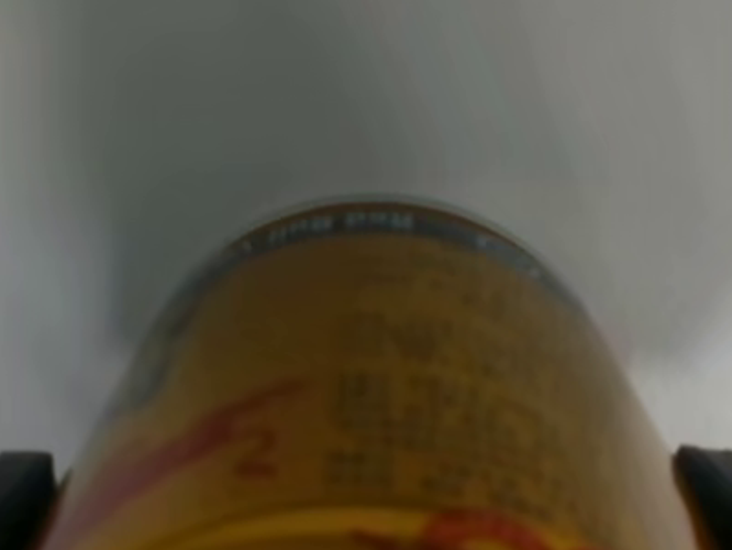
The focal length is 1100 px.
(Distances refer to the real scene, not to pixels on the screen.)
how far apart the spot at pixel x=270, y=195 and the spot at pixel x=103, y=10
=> 2.9 cm.
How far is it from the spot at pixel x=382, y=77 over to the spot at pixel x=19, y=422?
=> 6.6 cm.
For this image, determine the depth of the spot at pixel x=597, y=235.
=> 13.4 cm.
